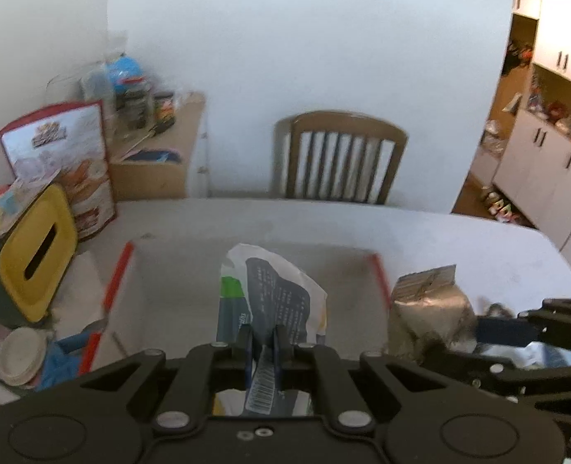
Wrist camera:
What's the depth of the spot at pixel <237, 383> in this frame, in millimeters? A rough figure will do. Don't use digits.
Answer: Ninety-one millimetres
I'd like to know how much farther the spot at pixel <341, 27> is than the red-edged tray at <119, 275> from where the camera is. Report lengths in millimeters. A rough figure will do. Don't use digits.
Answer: Six hundred fifteen millimetres
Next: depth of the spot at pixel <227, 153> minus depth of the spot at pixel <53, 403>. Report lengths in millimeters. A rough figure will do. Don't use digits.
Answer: One thousand seventy-one millimetres
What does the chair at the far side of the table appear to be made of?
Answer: The chair appears to be made of wood.
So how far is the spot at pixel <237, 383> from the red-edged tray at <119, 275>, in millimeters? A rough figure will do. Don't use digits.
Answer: Two hundred twenty-three millimetres
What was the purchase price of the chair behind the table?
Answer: The photo cannot show its price.
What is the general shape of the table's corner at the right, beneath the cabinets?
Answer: Rounded
